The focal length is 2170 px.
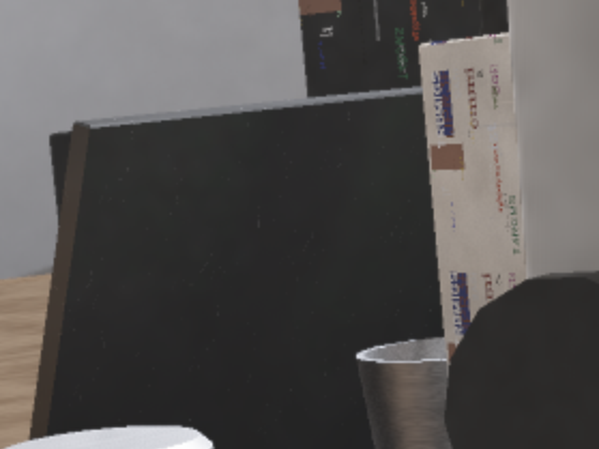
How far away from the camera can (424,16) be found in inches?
45.31

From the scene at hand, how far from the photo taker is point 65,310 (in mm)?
818

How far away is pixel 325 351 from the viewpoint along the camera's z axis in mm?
1002

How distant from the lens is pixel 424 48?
68.7 centimetres
